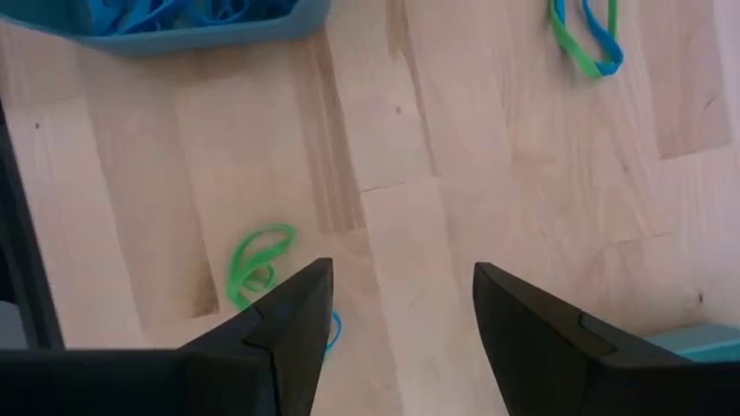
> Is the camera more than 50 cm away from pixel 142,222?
nope
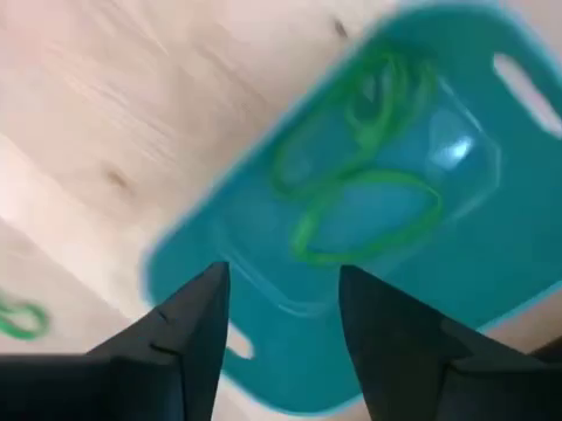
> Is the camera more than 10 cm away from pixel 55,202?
yep
